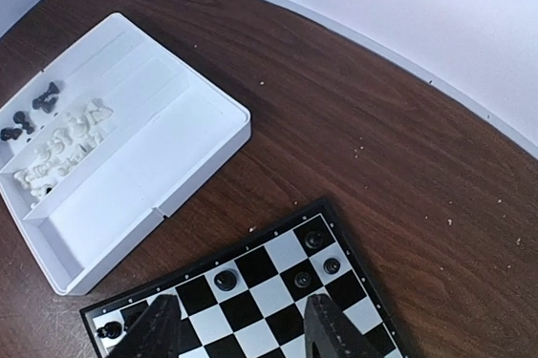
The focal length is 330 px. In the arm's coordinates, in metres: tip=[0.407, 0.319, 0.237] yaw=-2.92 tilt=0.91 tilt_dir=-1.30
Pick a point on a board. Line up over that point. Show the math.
Board: at (244, 327)
Going straight down, the gripper lands at: (258, 303)
Offset right in the image ≈ -0.014 m
Offset up in the image ≈ -0.024 m
Image right, in the arm's axes = (cos(yaw), sin(yaw)) = (cos(-2.92), sin(-2.92)) = (-0.976, -0.220)
Image up, in the arm's axes = (-sin(yaw), cos(yaw)) = (0.220, -0.976)
Move = offset right × image right + offset up × image up = -0.014 × (-0.976, -0.220) + (-0.024) × (0.220, -0.976) = (0.008, 0.027) m
New position = tip + move = (0.407, 0.319) + (0.008, 0.027) = (0.415, 0.346) m
Distance to move = √(0.008² + 0.027²) = 0.028 m
Lined up to begin with (within 0.02 m)? 0.028 ≥ 0.02, so no
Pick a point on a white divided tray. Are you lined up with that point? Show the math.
White divided tray: at (173, 127)
Going straight down, the gripper lands at: (258, 303)
Offset right in the image ≈ -0.092 m
Offset up in the image ≈ 0.195 m
Image right, in the arm's axes = (cos(yaw), sin(yaw)) = (cos(-2.92), sin(-2.92)) = (-0.976, -0.220)
Image up, in the arm's axes = (-sin(yaw), cos(yaw)) = (0.220, -0.976)
Move = offset right × image right + offset up × image up = -0.092 × (-0.976, -0.220) + 0.195 × (0.220, -0.976) = (0.133, -0.170) m
New position = tip + move = (0.407, 0.319) + (0.133, -0.170) = (0.540, 0.149) m
Distance to move = √(0.133² + (-0.170)²) = 0.216 m
Lined up (within 0.02 m)? 0.216 ≥ 0.02, so no
